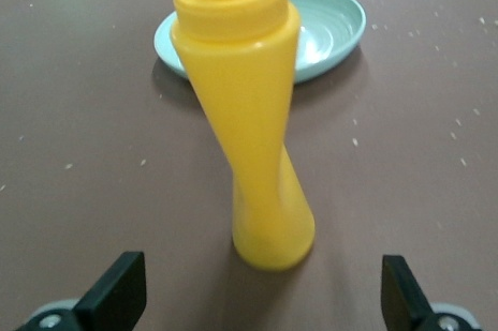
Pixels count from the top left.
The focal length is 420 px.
Along its own axes, the gripper should go toward the yellow squeeze bottle at 235,28 by 0.8 cm left and 8.9 cm up.
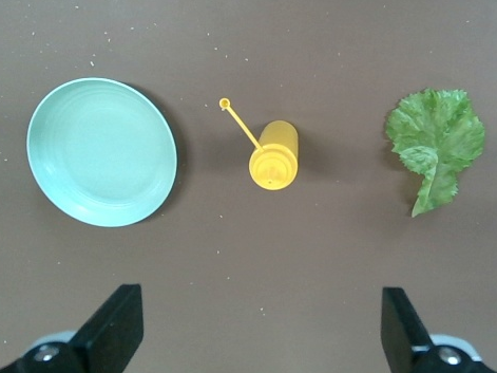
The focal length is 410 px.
Along its own axes, the gripper should go toward the green lettuce leaf at 434,129 by 19.4 cm right and 4.1 cm up.
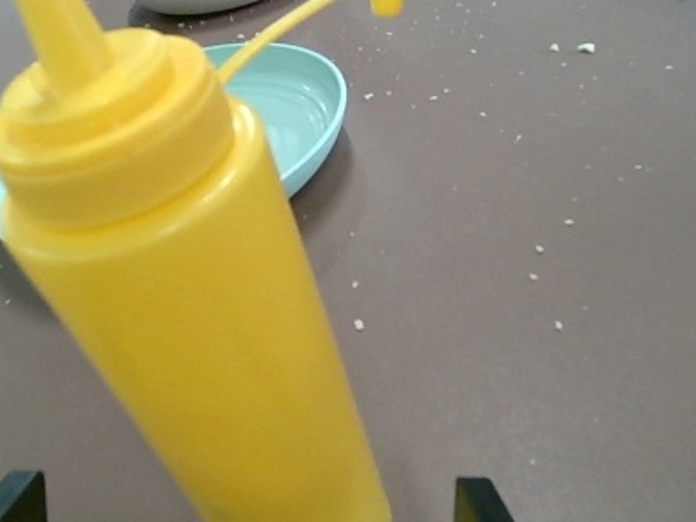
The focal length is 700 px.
Along its own axes, the gripper should go toward the yellow squeeze bottle at 147,220 by 1.3 cm left and 6.9 cm up.
